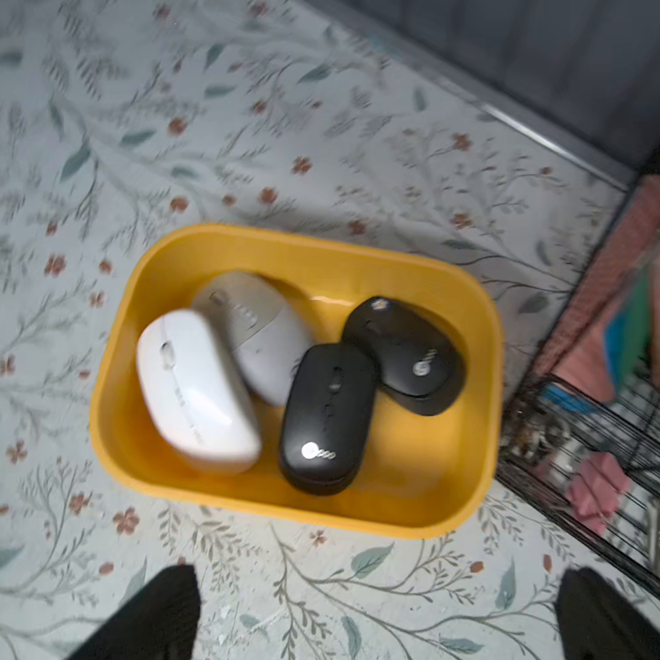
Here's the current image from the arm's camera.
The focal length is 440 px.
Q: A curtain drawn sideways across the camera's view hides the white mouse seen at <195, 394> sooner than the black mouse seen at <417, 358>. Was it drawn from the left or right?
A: left
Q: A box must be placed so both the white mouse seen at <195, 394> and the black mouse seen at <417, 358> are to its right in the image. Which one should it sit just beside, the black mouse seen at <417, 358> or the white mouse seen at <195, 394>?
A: the white mouse
